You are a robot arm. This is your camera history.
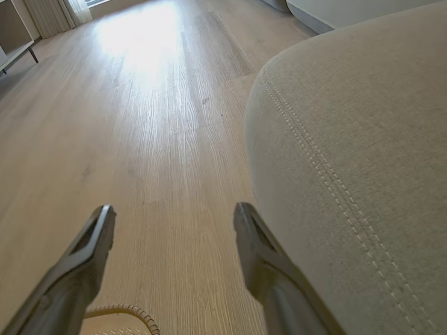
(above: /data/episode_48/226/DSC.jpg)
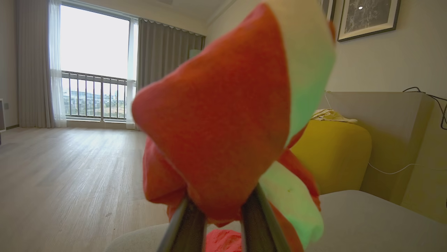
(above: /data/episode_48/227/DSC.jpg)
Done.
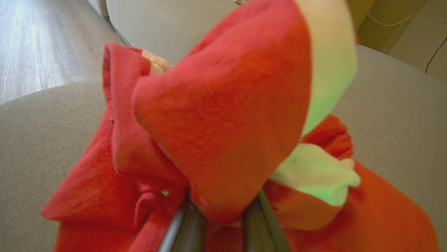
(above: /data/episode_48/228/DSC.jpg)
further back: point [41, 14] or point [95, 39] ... Point [41, 14]
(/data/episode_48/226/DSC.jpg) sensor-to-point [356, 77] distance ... 0.3 metres
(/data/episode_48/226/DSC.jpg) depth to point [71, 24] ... 2.9 metres
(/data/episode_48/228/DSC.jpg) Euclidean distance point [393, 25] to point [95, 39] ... 1.7 metres
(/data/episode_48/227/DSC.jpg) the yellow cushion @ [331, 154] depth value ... 0.9 metres
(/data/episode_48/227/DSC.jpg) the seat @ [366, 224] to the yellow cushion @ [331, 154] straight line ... 0.4 metres
